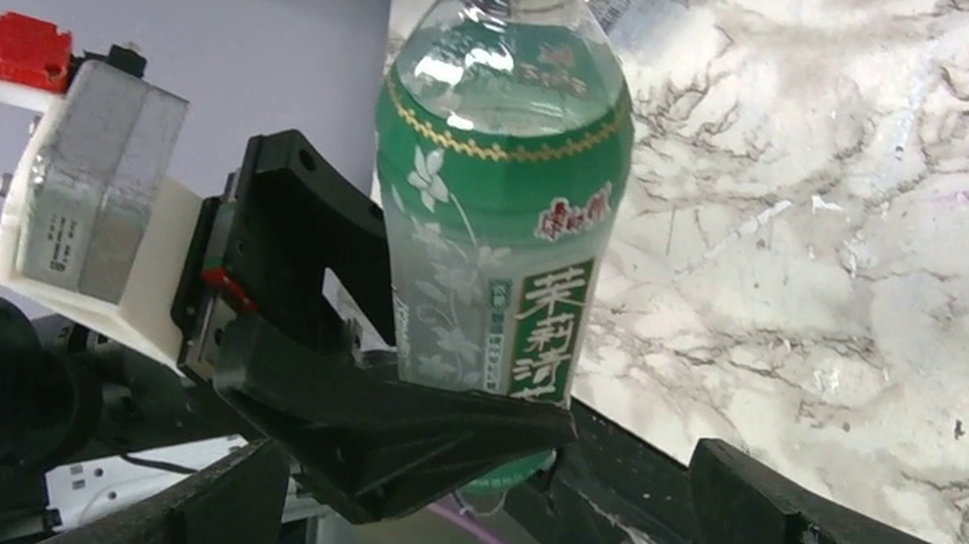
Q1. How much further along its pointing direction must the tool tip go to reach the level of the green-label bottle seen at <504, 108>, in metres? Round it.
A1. About 0.06 m

